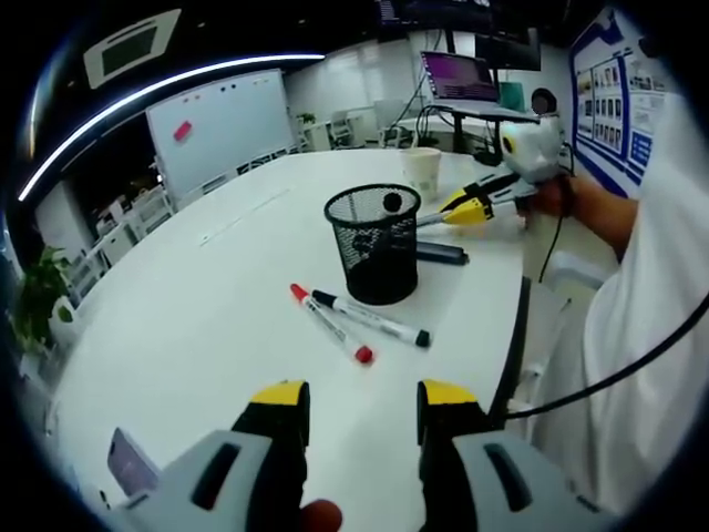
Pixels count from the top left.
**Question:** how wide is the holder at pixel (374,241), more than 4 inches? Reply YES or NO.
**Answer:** NO

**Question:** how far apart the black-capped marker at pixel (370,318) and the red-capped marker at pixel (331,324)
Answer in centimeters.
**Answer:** Around 3.7 centimeters, point to point.

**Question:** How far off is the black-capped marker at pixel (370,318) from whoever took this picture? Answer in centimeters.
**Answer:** It's about 21.5 centimeters away.

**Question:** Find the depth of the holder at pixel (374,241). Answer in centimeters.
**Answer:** That's 19.0 centimeters.

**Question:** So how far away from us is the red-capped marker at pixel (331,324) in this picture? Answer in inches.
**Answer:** 8.4 inches or so.

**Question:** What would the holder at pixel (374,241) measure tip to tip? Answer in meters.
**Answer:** Best guess, 0.127 meters.

